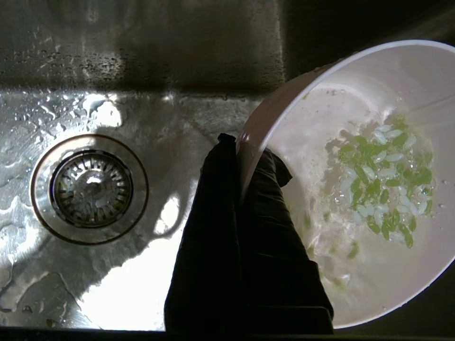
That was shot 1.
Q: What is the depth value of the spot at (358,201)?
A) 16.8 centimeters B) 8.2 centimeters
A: A)
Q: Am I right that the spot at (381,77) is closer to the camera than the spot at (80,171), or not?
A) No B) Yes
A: B)
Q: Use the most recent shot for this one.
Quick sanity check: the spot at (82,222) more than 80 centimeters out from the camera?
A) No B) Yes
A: A)
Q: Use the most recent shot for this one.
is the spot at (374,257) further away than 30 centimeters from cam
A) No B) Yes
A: A)
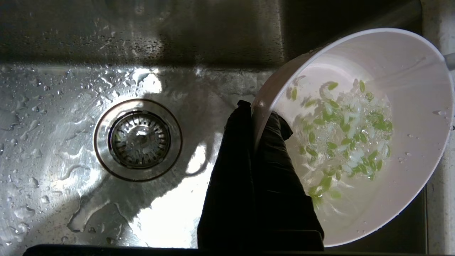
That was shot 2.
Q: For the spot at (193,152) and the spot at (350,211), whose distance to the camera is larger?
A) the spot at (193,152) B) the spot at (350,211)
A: A)
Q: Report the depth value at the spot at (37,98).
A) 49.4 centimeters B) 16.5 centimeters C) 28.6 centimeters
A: C)
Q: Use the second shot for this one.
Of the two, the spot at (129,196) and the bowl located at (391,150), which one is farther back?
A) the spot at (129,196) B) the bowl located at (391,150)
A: A)
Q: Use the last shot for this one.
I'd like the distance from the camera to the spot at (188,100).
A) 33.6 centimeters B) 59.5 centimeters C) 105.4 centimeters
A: A)
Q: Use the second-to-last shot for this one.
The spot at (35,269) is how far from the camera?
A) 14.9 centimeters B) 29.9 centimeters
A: B)
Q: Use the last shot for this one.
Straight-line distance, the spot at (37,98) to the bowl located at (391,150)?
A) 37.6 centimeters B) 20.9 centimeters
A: A)
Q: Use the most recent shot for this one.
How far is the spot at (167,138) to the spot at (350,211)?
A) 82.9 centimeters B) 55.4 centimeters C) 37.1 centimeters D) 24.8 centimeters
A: D)
